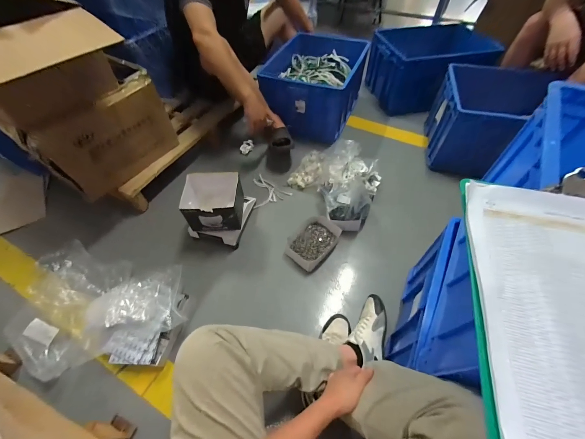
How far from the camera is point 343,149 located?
102.6 centimetres

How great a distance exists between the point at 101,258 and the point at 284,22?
1.432 metres

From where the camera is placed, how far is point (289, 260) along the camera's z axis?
0.897 m

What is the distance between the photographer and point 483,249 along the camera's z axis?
260 mm

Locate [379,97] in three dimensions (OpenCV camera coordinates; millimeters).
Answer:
(511, -715, 1483)

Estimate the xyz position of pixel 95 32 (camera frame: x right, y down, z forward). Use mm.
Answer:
(-511, -484, 655)

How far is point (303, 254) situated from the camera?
89.8cm

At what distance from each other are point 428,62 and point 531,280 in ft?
4.318

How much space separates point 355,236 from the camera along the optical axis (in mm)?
945

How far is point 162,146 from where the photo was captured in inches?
41.81

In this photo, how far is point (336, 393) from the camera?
1.543 ft

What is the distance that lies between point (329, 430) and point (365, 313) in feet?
0.973

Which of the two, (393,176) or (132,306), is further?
(393,176)

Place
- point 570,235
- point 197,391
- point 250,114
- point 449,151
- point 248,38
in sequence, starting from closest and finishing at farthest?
point 570,235
point 197,391
point 250,114
point 449,151
point 248,38

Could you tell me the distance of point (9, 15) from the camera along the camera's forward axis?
23.64 inches

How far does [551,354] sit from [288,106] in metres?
1.180

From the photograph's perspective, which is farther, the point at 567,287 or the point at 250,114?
the point at 250,114

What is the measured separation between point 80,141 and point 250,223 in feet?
1.966

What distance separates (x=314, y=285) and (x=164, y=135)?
2.804 feet

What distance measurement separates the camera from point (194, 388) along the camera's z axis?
43.4 cm

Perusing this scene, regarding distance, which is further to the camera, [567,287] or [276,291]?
[276,291]

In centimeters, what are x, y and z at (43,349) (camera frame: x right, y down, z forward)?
(-69.3, 36.3, 70.3)

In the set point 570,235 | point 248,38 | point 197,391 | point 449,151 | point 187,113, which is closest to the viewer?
point 570,235
